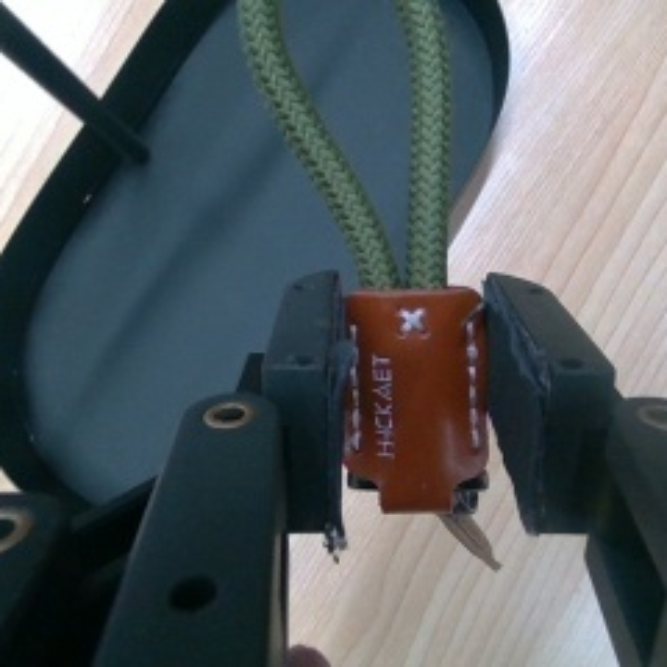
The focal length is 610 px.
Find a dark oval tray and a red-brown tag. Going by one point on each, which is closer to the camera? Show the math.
Dark oval tray: pixel (157, 254), depth ~ 28.4 cm
Red-brown tag: pixel (418, 448), depth ~ 10.2 cm
Comparison: 10.2 < 28.4
Answer: red-brown tag
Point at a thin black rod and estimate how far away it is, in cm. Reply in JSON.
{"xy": [29, 59], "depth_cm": 19.3}
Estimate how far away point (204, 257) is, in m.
0.283
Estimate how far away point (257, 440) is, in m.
0.072
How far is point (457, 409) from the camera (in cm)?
10.2
